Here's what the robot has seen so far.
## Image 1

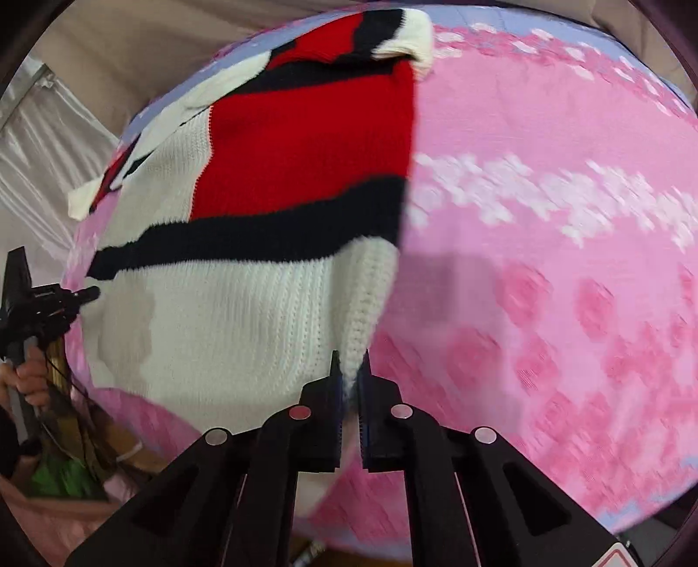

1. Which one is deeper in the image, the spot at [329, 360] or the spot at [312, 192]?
The spot at [312, 192].
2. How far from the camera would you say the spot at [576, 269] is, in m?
0.135 m.
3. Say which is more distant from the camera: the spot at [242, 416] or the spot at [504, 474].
The spot at [242, 416].
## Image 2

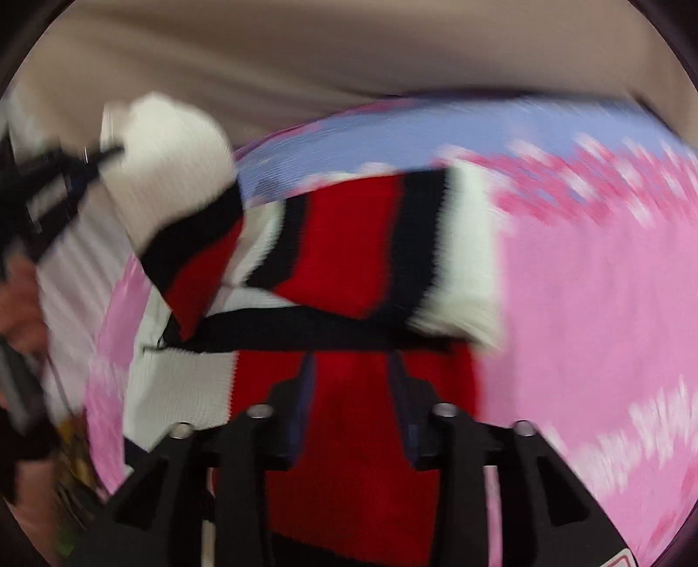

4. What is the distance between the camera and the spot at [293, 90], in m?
0.382 m.
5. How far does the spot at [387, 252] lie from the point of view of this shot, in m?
0.227 m.
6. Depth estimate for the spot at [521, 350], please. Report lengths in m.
0.166 m.
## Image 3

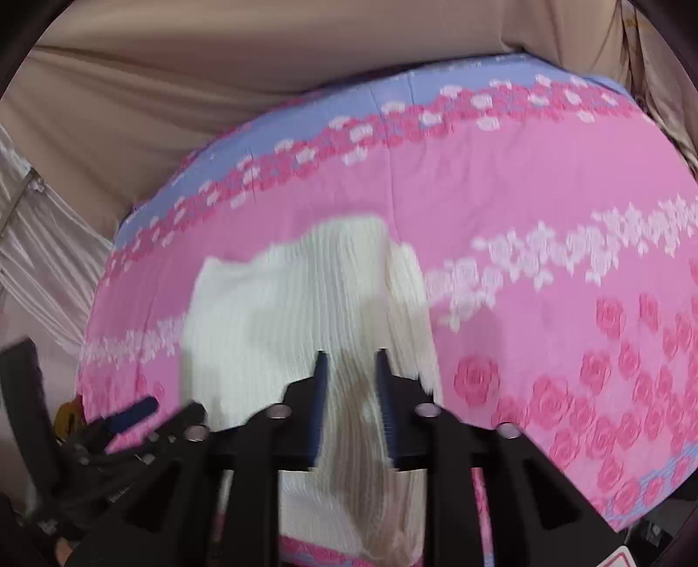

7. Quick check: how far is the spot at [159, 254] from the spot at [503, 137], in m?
0.566 m.
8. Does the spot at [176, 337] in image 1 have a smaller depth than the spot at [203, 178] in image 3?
Yes.
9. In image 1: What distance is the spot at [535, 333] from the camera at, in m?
0.136 m.
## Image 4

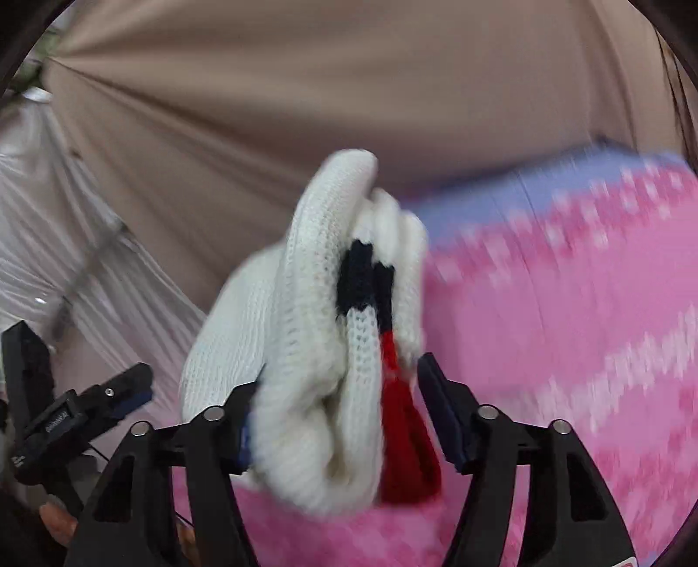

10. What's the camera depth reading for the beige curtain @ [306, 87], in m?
0.362 m.
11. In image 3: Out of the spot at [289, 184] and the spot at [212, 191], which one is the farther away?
The spot at [212, 191].
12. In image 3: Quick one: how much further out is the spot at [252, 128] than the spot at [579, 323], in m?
0.322 m.
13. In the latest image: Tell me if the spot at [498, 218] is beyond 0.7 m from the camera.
No.
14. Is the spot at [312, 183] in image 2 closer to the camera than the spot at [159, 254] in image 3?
Yes.
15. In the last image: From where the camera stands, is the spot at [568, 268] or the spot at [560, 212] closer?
The spot at [568, 268].
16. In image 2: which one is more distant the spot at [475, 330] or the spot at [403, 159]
The spot at [403, 159].
